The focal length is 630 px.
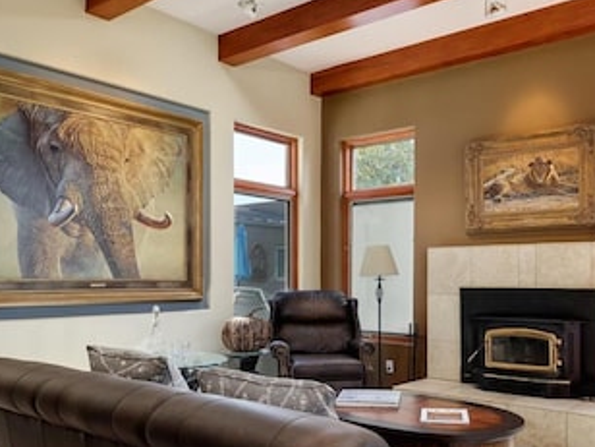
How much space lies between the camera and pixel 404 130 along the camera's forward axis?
6.01 m

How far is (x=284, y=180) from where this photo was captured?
6384 millimetres

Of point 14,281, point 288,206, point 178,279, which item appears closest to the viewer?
point 14,281

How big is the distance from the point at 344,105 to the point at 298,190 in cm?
100

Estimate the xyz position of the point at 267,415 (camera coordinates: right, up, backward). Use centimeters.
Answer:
(-7, -48, -161)

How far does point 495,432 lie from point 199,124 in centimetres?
356

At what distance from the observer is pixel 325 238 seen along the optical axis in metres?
6.55

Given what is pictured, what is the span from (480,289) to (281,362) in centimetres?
173

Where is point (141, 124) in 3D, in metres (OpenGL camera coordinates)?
(-1.16, 0.75, -4.95)

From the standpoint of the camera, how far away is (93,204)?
4.62 meters

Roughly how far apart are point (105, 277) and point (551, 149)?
3546 mm

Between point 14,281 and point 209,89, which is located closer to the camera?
point 14,281

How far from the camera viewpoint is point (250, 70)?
584 cm

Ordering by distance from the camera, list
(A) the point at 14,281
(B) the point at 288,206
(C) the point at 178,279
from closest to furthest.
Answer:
(A) the point at 14,281, (C) the point at 178,279, (B) the point at 288,206

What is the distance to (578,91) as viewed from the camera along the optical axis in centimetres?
481

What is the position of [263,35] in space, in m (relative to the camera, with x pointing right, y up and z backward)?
(-0.26, 1.52, -5.21)

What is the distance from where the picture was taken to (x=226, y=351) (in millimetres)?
5354

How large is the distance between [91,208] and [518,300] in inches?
129

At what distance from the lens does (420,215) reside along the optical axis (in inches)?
229

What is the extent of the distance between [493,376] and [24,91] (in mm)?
3920

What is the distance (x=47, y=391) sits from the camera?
2.25m

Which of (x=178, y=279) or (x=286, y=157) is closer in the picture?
(x=178, y=279)

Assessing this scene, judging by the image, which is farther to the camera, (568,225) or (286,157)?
(286,157)
